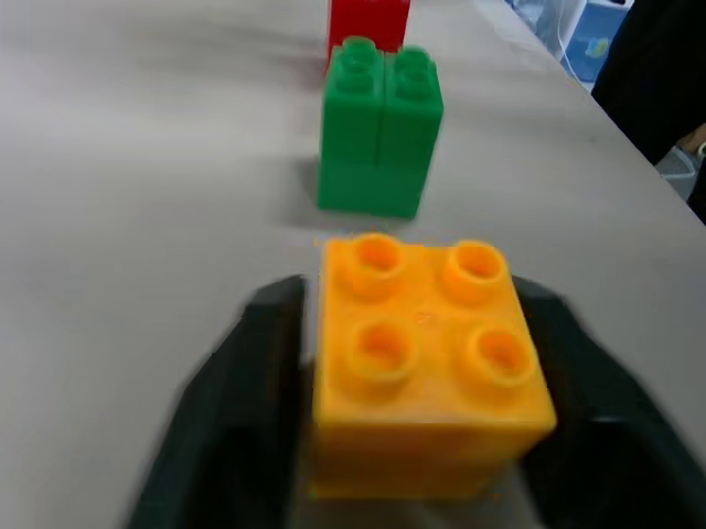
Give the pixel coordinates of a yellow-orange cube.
(425,352)
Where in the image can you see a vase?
No vase in view
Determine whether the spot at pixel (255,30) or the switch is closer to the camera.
No switch in this image
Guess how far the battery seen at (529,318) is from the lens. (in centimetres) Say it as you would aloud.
No battery in this image
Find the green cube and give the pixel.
(385,133)
